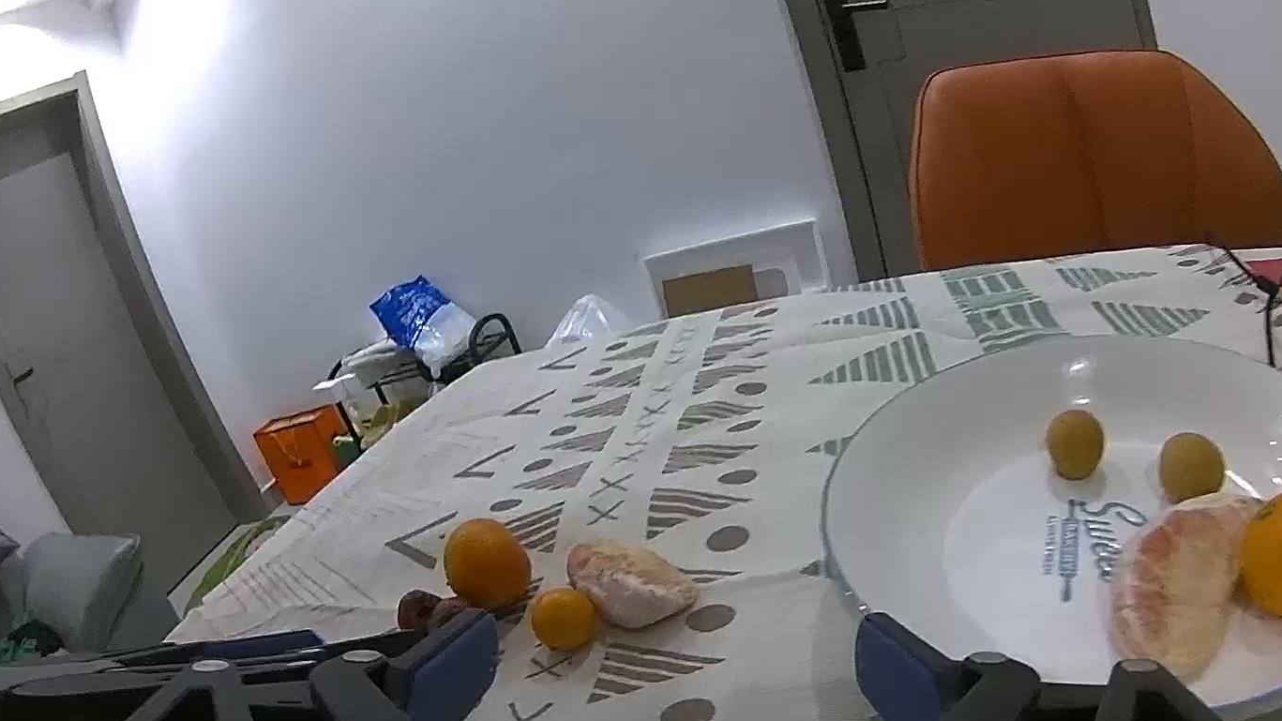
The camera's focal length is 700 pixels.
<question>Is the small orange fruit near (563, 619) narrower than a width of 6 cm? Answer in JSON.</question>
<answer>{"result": true}</answer>
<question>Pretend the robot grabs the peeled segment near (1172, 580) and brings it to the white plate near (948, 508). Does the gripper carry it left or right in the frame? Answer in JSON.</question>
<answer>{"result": "left"}</answer>
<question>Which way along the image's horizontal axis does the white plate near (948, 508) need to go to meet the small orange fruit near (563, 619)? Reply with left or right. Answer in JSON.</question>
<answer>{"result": "left"}</answer>
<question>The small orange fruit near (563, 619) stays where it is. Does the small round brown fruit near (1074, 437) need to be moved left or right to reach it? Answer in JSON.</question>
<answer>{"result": "left"}</answer>
